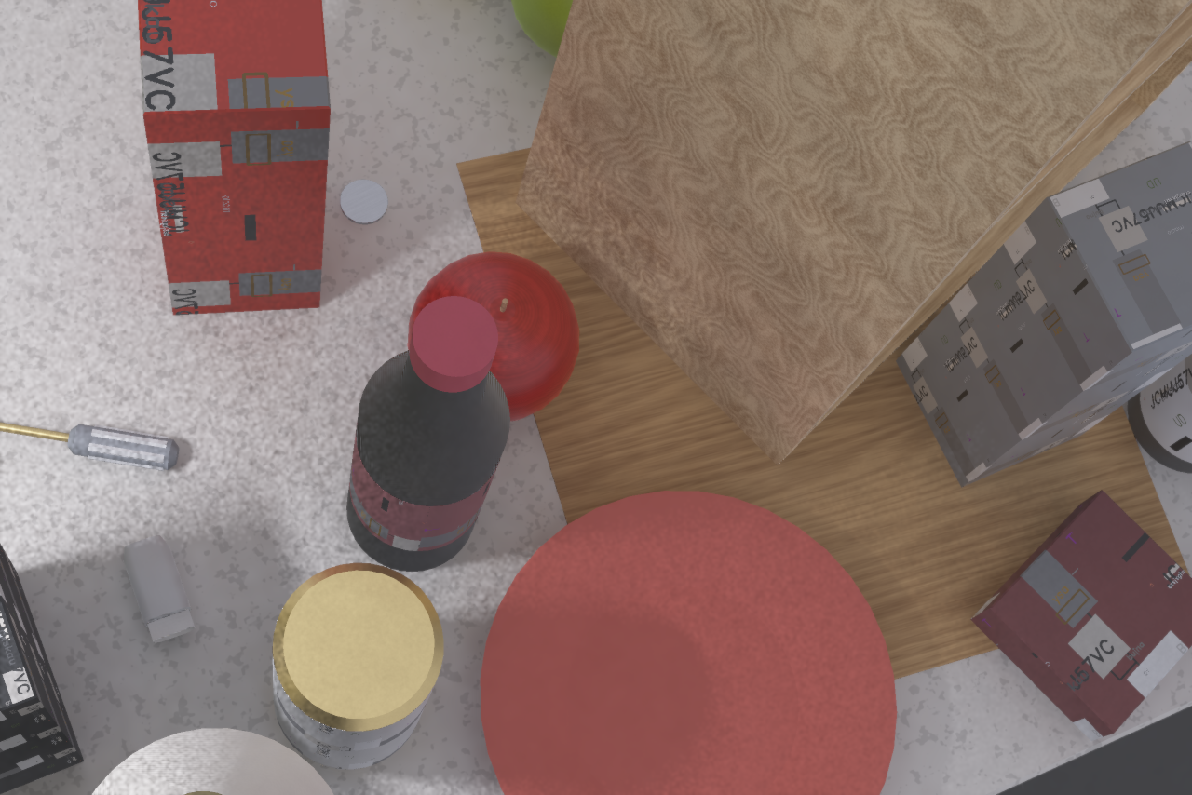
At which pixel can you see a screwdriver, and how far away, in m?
(110,444), 0.839 m

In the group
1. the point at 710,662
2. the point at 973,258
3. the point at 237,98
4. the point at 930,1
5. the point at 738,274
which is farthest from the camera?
the point at 973,258

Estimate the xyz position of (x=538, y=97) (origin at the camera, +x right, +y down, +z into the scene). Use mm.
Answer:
(-29, -152, 945)

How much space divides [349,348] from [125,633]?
0.168 meters

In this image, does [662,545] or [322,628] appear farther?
[662,545]

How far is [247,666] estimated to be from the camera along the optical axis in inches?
32.74

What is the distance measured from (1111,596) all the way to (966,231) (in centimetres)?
30.0

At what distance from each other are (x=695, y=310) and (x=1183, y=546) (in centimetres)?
27.9

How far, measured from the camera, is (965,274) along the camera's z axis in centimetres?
93.7

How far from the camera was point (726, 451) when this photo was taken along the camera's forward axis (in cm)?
89.9

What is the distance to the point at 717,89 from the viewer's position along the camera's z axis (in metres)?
0.705

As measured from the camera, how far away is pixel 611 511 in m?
0.857

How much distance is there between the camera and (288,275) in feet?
2.777

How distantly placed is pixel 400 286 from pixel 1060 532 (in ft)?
1.104

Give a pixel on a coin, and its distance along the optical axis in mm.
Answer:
(363, 202), 909 mm

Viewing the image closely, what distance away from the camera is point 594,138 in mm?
810

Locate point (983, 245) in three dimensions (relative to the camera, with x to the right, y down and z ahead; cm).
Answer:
(19.6, -7.7, 94.4)

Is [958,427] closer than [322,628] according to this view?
No

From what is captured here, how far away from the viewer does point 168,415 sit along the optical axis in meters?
0.862
